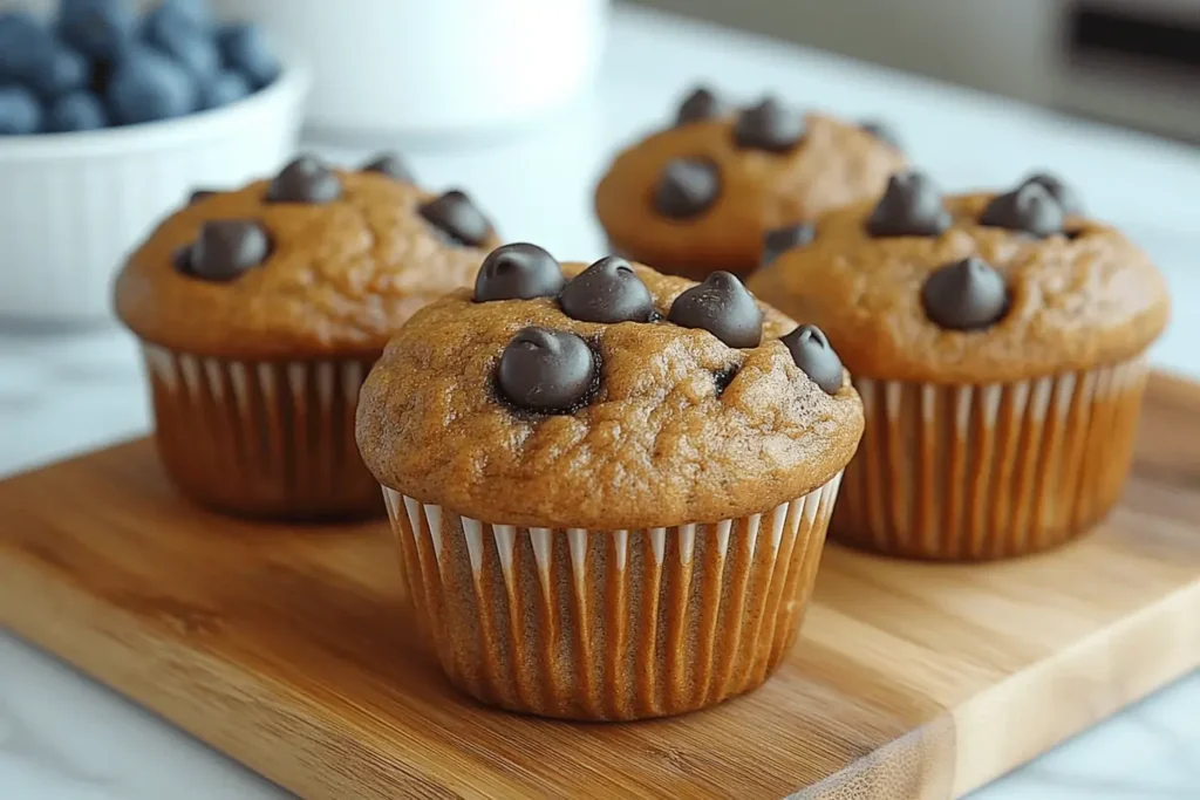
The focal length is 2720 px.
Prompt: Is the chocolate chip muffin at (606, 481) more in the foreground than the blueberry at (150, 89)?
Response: yes

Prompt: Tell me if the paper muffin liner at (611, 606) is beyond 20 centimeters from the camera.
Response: yes

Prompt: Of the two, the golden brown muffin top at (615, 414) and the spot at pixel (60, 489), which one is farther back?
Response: the spot at pixel (60, 489)

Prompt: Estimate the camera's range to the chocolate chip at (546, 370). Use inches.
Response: 14.7 inches

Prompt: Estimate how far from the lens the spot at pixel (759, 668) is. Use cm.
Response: 40.4 centimeters

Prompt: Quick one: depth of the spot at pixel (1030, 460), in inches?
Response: 17.5 inches

